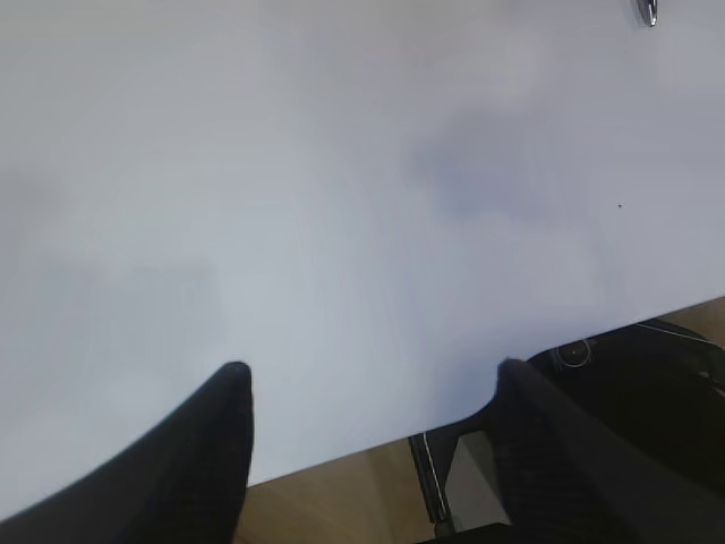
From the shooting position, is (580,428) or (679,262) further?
(679,262)

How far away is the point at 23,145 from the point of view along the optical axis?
35.5 centimetres

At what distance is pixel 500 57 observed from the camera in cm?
35.1

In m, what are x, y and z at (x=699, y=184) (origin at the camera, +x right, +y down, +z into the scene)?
(0.205, -0.042, 0.342)

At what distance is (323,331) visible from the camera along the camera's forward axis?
1.125ft

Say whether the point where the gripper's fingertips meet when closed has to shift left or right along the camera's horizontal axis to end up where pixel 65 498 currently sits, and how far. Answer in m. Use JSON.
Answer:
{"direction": "left", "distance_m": 0.040}

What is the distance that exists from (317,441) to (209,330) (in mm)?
95

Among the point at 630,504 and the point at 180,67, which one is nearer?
the point at 630,504

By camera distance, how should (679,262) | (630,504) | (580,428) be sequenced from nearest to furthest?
(630,504) < (580,428) < (679,262)

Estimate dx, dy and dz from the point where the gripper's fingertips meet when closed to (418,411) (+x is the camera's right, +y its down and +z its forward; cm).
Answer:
(3.1, 6.4, 21.7)

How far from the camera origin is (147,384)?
344 millimetres

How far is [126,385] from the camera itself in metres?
0.34

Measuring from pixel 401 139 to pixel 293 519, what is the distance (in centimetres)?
101.6

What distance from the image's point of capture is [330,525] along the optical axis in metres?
1.14

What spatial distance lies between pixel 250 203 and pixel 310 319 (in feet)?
0.27

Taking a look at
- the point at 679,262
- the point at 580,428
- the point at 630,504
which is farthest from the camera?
the point at 679,262

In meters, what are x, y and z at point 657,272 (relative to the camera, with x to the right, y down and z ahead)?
(0.178, 0.011, 0.339)

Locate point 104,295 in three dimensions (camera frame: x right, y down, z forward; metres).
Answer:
(-0.160, 0.026, 0.348)

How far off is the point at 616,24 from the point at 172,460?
1.215ft

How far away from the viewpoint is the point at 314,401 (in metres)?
0.34

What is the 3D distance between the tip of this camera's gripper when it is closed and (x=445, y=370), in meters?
0.23

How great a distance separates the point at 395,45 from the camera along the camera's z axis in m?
0.35

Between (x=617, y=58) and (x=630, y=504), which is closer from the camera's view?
(x=630, y=504)

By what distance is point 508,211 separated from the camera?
1.130 feet

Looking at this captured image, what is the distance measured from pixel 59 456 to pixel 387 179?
0.26 m

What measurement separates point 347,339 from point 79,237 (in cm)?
17.9

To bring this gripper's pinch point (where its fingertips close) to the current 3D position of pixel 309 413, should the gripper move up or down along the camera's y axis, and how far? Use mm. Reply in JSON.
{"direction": "down", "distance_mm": 65}
